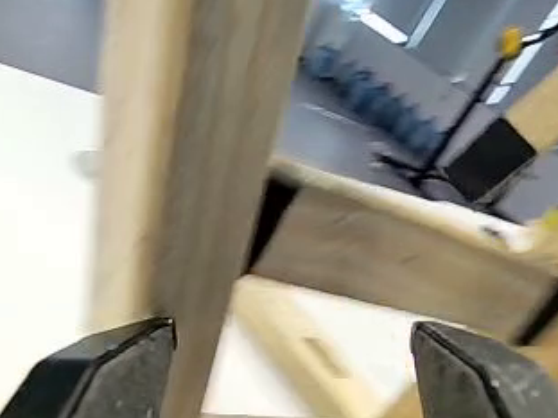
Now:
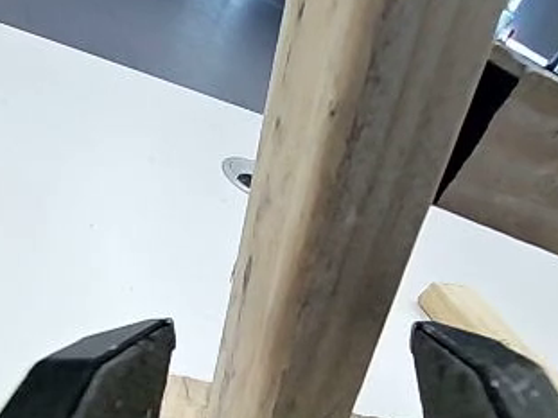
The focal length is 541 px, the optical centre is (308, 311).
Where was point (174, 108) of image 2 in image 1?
[17, 96]
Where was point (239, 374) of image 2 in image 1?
hidden
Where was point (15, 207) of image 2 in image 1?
out of view
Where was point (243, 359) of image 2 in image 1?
hidden
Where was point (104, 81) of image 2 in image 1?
out of view
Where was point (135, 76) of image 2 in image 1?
out of view
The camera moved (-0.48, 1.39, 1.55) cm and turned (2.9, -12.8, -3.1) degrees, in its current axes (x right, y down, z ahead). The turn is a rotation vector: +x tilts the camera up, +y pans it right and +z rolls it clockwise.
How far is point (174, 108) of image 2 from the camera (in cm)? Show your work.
Match in image 1: (17, 96)
Lens distortion: small
With the camera's turn undone = (17, 96) rotated by (-2.9, 12.8, 3.1) degrees = (172, 133)
Disparity in y = 133 - 108 = 25 px
Pixels from centre = 133 - 311 = -178 px
Depth = (focal length * move down - pixels from centre * move ahead) / disparity = (541 * 1.39 - (-178) * 1.55) / 25 = (751.99 - (-275.9)) / 25 = 1027.89 / 25 = 41.1 cm
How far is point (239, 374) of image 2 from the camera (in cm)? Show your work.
Match in image 1: hidden, so can't triangulate
Estimated depth ~ 10.3 cm
